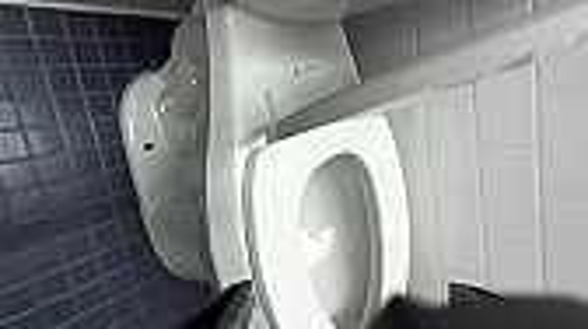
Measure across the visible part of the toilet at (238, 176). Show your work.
Actual span ≈ 52.7 cm
Endpoints: (142, 201), (390, 139)
Span in pixels = √((390 - 142)² + (201 - 139)²) = 256 px
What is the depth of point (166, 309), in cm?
73.7
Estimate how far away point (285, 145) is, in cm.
37.4
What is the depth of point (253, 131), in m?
0.359
